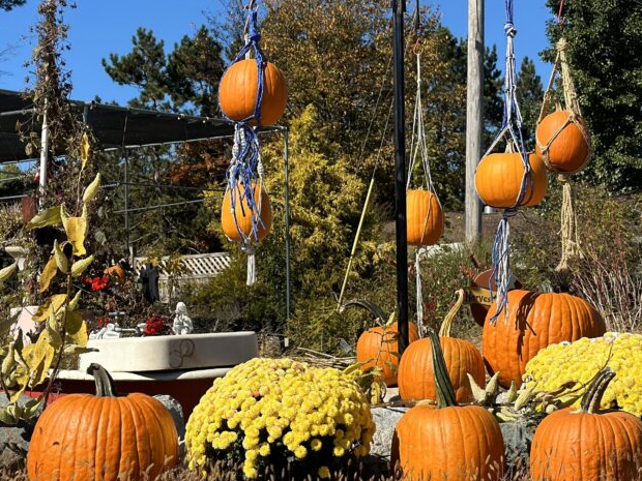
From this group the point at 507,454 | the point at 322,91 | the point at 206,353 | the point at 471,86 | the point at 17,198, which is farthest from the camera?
the point at 322,91

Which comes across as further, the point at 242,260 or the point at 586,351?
the point at 242,260

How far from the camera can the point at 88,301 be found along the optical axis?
7.82 metres

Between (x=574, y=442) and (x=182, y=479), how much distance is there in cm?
145

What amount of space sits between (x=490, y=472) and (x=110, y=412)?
1456 mm

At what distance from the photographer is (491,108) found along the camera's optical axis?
3388 cm

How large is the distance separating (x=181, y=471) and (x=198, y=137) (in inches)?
405

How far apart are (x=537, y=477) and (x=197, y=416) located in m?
1.32

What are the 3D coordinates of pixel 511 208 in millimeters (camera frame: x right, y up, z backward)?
(1026, 173, -5543)

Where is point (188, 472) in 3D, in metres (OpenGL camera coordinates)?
(-0.49, -0.86, -3.91)

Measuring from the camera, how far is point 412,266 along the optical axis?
9395 millimetres

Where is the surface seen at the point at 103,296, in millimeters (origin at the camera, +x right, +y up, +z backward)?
(-1572, -402, -7553)

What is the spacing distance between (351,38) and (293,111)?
2022 mm

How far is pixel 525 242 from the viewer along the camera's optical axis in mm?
13312

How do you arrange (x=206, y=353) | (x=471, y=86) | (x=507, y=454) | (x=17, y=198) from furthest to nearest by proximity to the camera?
(x=17, y=198), (x=471, y=86), (x=206, y=353), (x=507, y=454)

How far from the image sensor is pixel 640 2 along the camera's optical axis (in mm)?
21884

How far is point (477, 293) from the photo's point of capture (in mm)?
5913

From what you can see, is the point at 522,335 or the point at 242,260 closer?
the point at 522,335

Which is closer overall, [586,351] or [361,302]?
[586,351]

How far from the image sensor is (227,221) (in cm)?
567

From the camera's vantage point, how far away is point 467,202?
12.1 m

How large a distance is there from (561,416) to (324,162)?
12.9 meters

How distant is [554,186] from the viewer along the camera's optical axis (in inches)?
791
